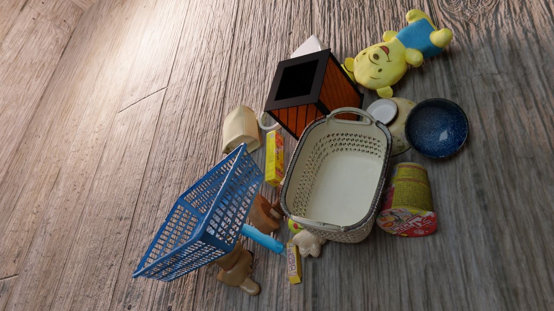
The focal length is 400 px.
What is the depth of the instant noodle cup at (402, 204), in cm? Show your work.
Edge pixels: (406, 162), (406, 237)
True size across the view ≈ 13.6 cm
Size in the image = 237 − 162 = 75 px
Distance = focal length × true size / size in the image = 400 × 13.6 / 75 = 72.5 cm
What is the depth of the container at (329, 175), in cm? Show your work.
Edge pixels: (359, 108), (319, 236)
True size across the view ≈ 26.0 cm
Size in the image = √((359 − 319)² + (236 − 108)²) = 134 px
Distance = focal length × true size / size in the image = 400 × 26.0 / 134 = 77.6 cm
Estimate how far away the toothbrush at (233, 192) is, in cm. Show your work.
Edge pixels: (242, 164), (220, 217)
True size across the view ≈ 15.5 cm
Size in the image = √((242 − 220)² + (217 − 164)²) = 57 px
Distance = focal length × true size / size in the image = 400 × 15.5 / 57 = 108.8 cm
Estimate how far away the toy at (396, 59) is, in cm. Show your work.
Edge pixels: (353, 82), (427, 15)
True size across the view ≈ 22.7 cm
Size in the image = √((427 − 353)² + (82 − 15)²) = 100 px
Distance = focal length × true size / size in the image = 400 × 22.7 / 100 = 90.8 cm
